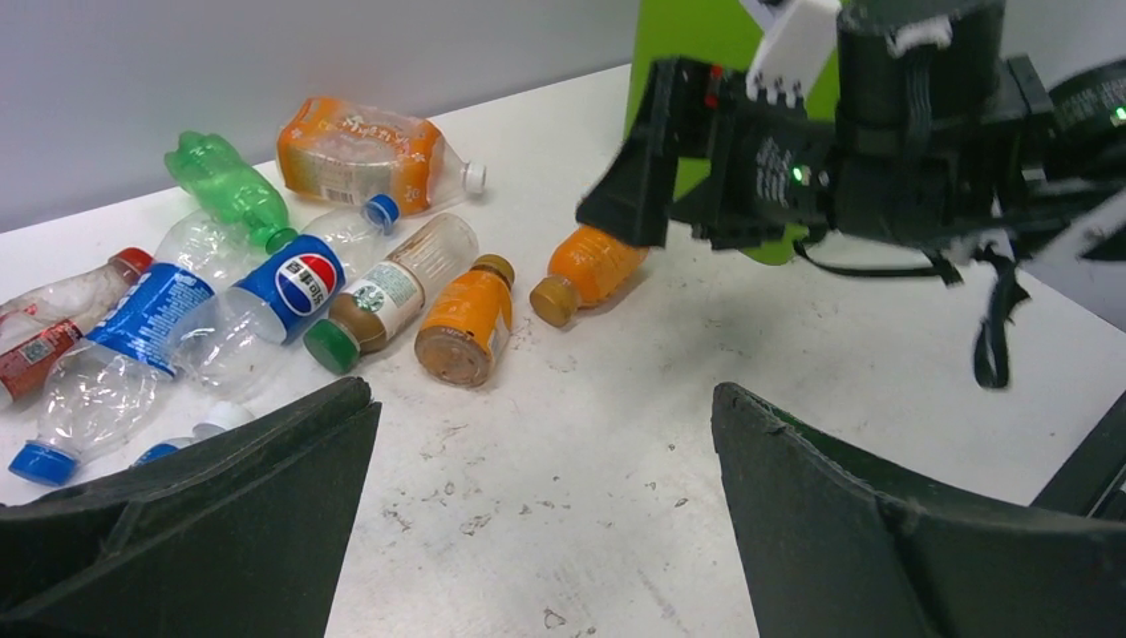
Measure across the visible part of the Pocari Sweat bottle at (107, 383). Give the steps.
True size ≈ 22.2 cm
Endpoints: (43, 483), (213, 220)
Apparent size = √((213 - 43)² + (483 - 220)²) = 313 px
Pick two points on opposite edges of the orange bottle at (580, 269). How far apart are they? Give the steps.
True size ≈ 6.2 cm
Endpoints: (558, 247), (608, 297)
Apparent size = √((608 - 558)² + (297 - 247)²) = 71 px
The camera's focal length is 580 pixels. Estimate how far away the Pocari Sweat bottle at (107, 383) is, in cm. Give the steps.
Distance from the camera = focal length · true size / apparent size = 580 · 22.2 / 313 = 41.1 cm
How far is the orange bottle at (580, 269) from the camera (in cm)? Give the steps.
Distance from the camera = focal length · true size / apparent size = 580 · 6.2 / 71 = 50.6 cm
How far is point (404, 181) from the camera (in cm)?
55.1
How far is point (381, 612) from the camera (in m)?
0.352
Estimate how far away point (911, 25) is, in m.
0.203
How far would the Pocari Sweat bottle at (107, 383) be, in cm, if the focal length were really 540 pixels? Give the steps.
Distance from the camera = focal length · true size / apparent size = 540 · 22.2 / 313 = 38.3 cm
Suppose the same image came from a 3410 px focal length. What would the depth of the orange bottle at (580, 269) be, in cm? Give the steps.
Distance from the camera = focal length · true size / apparent size = 3410 · 6.2 / 71 = 297.8 cm
